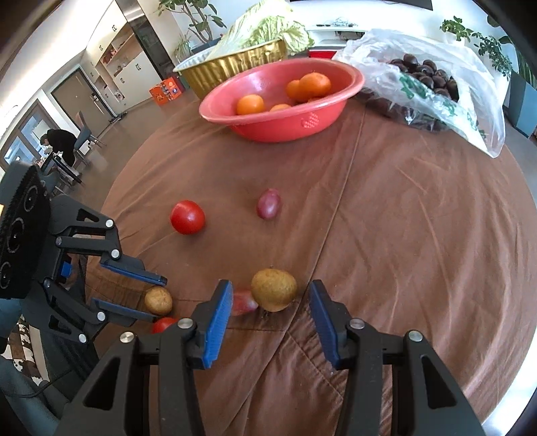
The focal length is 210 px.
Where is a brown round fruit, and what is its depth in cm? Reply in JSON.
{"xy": [275, 288], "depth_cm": 11.5}
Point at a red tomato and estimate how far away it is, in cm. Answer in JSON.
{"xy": [187, 217], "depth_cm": 16.3}
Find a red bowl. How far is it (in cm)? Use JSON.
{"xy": [267, 80], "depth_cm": 24.9}
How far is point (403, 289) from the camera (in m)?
0.110
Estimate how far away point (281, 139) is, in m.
0.196
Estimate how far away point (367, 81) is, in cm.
16.8
